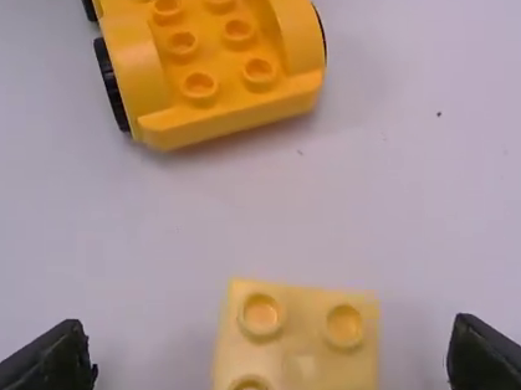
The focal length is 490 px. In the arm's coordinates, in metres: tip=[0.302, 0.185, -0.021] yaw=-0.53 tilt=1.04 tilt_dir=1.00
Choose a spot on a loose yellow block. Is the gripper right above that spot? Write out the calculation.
Loose yellow block: at (296, 364)
Where the gripper would land: (269, 344)
Offset right in the image ≈ 0.006 m
Offset up in the image ≈ -0.004 m
Image right, in the arm's axes = (cos(yaw), sin(yaw)) = (cos(-0.53), sin(-0.53)) = (0.863, -0.506)
Image up, in the arm's axes = (-sin(yaw), cos(yaw)) = (0.506, 0.863)
Move = offset right × image right + offset up × image up = 0.006 × (0.863, -0.506) + (-0.004) × (0.506, 0.863) = (0.003, -0.006) m
Target = tip + move = (0.302, 0.185) + (0.003, -0.006) = (0.305, 0.179) m
Distance to move = √(0.003² + (-0.006)²) = 0.007 m
Lined up (within 0.02 m)? 0.007 < 0.02, so yes
